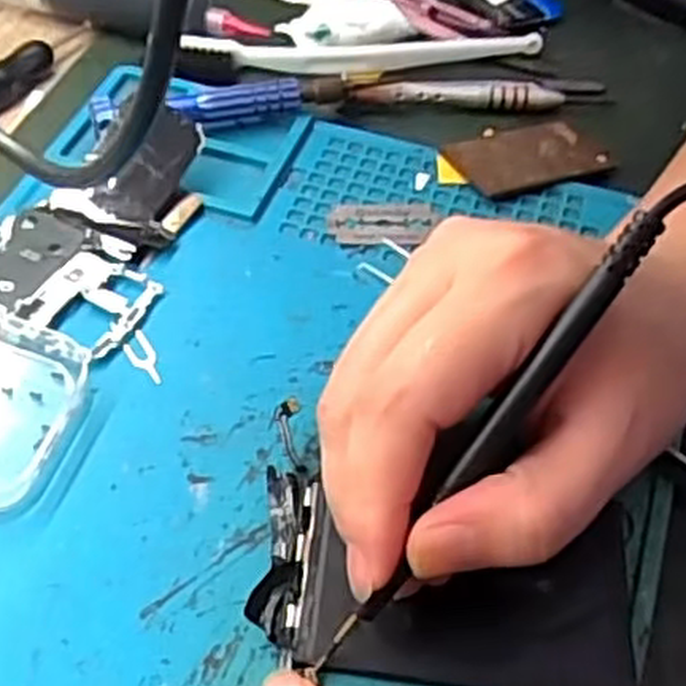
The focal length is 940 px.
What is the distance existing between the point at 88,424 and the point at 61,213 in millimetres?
90

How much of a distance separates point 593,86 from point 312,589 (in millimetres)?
274

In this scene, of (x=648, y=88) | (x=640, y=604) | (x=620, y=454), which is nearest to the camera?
(x=620, y=454)

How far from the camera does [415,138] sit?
403 mm

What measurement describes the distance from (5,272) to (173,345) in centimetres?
6.5

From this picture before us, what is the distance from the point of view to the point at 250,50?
421 millimetres

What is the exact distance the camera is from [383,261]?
1.139 feet

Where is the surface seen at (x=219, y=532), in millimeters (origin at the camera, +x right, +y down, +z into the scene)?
(-36, 55, 264)

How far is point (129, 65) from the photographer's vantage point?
404 millimetres

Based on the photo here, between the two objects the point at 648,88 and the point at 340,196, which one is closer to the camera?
the point at 340,196

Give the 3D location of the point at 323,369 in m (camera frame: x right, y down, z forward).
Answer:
(-0.007, 0.010, 0.311)

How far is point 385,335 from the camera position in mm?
232

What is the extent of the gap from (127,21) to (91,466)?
24.0cm

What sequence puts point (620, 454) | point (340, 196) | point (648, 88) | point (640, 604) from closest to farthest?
point (620, 454), point (640, 604), point (340, 196), point (648, 88)

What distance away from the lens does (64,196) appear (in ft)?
1.112

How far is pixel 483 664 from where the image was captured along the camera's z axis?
0.241m

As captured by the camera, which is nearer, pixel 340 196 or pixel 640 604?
pixel 640 604

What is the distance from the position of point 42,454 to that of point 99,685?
7.7 cm

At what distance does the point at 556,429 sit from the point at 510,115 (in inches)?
8.50

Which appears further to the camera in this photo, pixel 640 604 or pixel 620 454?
pixel 640 604

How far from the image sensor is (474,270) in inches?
8.96

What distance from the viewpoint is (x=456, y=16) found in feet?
1.495

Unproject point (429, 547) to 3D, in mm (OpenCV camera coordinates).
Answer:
(20, 47, 214)
